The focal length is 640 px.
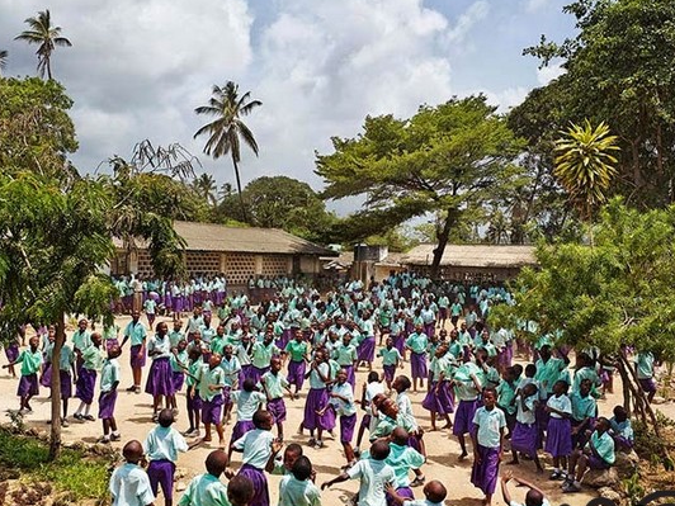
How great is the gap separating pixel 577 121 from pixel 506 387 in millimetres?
19090

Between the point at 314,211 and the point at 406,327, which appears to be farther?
the point at 314,211

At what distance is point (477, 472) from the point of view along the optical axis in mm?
8342

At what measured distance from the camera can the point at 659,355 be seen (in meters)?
9.86

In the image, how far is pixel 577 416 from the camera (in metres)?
9.47

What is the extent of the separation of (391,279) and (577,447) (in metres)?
23.8

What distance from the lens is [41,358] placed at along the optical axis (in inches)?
452

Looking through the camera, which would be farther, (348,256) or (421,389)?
(348,256)

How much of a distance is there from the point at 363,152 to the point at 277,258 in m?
7.45

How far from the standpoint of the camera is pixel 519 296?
36.0 ft

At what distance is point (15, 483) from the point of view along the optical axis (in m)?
8.16

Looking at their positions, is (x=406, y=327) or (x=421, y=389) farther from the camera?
(x=406, y=327)

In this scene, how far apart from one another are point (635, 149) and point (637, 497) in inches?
785

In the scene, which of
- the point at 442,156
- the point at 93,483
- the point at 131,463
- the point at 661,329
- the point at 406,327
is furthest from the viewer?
the point at 442,156

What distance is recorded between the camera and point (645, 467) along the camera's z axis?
33.1 feet

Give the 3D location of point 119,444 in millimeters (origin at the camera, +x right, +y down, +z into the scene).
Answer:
(-3397, 2992, 10017)

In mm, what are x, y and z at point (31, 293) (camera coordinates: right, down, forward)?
(-4062, 539, 8540)

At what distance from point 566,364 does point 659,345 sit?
1.42 m

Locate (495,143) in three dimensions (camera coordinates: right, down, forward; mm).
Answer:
(7926, -5471, 32335)

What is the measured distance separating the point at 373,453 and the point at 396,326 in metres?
10.4

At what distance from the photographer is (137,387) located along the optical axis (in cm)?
1368

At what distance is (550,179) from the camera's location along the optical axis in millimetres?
43147

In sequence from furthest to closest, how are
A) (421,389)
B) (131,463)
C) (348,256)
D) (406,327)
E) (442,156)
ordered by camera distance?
(348,256)
(442,156)
(406,327)
(421,389)
(131,463)
